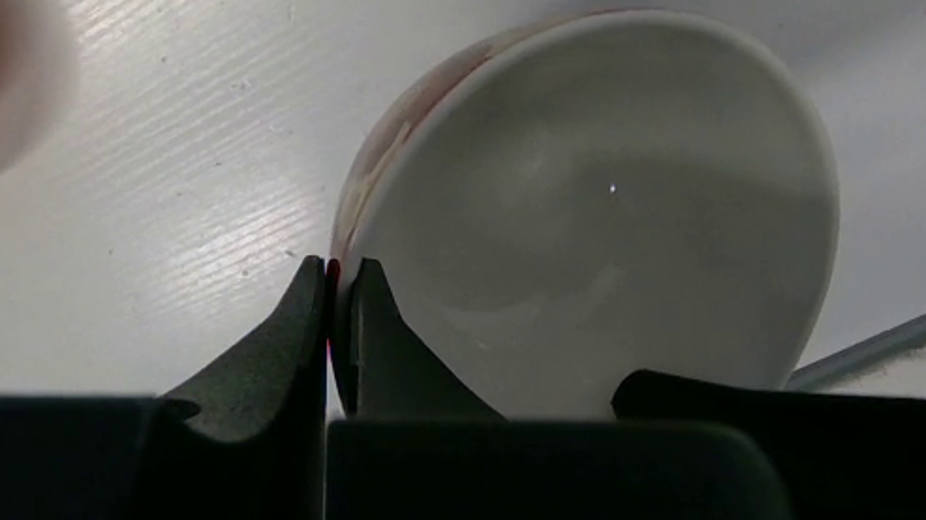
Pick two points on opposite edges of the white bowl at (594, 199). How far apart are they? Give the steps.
Physical size ≈ 9.2 cm
Opposite edges: (551, 26), (614, 387)
Apparent size = √((614 − 551)² + (387 − 26)²) = 366 px
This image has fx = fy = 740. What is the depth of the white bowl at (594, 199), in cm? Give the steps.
Distance from the camera = focal length × physical size / apparent size = 740 × 9.2 / 366 = 18.6 cm
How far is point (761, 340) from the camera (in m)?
0.176
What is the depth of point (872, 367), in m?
0.345
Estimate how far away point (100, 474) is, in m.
0.032
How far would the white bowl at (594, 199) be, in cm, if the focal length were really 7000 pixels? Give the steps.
Distance from the camera = focal length × physical size / apparent size = 7000 × 9.2 / 366 = 176.0 cm
